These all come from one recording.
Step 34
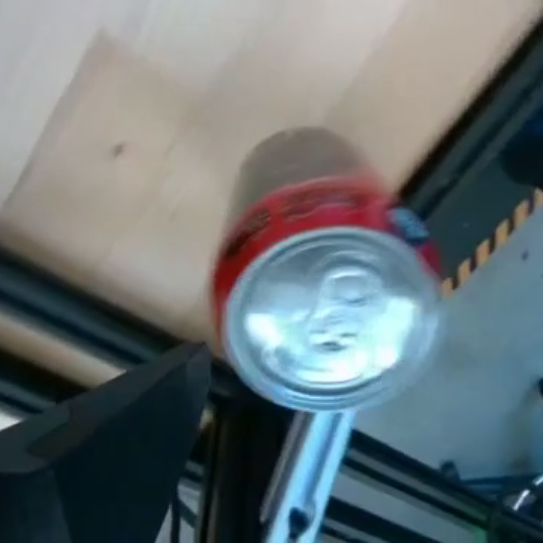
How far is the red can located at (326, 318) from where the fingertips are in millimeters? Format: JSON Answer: {"result_mm": 21}
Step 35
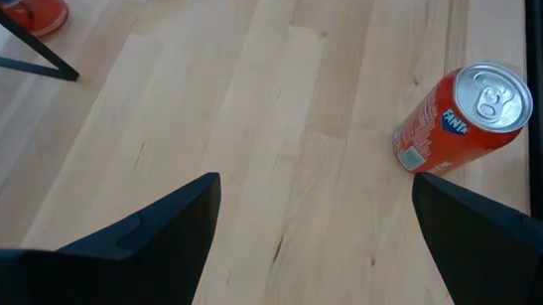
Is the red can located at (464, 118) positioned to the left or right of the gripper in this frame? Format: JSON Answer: {"result": "right"}
